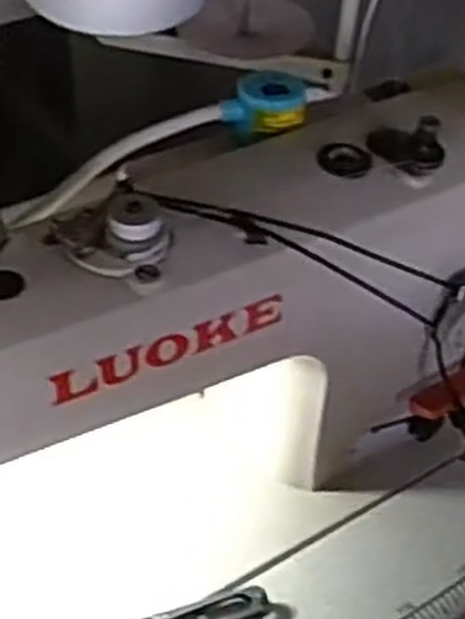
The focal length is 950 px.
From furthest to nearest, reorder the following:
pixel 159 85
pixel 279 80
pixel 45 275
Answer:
pixel 159 85, pixel 279 80, pixel 45 275

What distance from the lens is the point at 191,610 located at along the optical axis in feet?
1.834

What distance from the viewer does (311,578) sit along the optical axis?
58.0cm

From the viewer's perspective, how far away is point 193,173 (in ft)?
1.685

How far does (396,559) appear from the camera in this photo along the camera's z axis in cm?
60.1

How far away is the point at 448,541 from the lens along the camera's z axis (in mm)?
615

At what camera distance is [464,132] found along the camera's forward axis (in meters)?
0.542

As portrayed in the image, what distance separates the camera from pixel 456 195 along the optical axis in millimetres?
554

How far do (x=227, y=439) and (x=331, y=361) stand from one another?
12.9cm

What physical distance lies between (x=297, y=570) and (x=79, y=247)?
0.855 feet

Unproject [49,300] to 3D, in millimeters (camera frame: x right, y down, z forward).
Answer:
(-82, -4, 432)

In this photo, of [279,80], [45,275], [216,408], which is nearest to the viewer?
[45,275]

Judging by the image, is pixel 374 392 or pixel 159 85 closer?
pixel 374 392

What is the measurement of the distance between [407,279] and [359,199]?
64 millimetres

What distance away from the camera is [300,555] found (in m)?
0.593

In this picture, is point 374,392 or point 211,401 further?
point 211,401

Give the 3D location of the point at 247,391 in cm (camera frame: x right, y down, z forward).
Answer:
(1.0, 5.7, 65.6)

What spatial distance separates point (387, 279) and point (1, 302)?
21.9 cm

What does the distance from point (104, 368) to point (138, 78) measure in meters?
1.023

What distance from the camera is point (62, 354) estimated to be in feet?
1.411

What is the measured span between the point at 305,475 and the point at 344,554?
0.191 feet

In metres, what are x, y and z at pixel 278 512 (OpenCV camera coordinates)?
(0.033, 0.147, 0.680)
